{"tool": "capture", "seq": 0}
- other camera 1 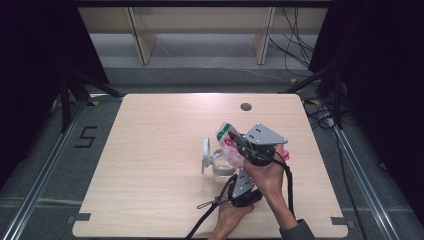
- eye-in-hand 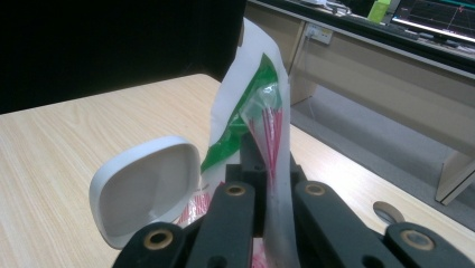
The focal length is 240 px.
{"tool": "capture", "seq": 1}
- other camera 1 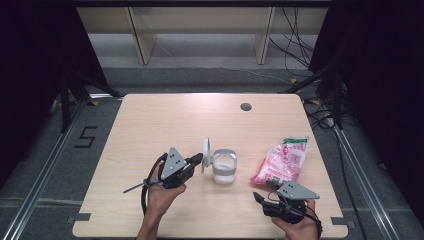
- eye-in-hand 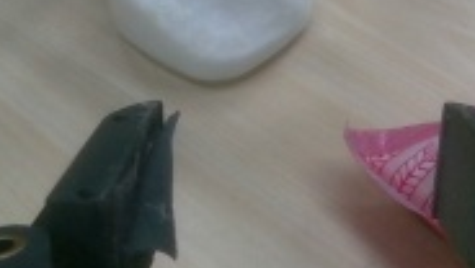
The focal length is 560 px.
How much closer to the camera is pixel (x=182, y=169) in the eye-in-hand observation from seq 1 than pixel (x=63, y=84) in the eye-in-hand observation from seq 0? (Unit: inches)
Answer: 21.6
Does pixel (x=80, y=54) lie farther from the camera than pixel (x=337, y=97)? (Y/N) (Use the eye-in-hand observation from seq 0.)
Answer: N
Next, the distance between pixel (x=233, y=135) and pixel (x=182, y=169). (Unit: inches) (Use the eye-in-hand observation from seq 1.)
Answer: 0.9
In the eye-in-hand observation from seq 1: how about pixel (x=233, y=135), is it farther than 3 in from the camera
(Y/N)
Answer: Y
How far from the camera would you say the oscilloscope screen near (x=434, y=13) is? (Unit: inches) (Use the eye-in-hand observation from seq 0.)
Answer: 57.5
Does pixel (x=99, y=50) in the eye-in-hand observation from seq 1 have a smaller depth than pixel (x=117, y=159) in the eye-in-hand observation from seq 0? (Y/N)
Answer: N
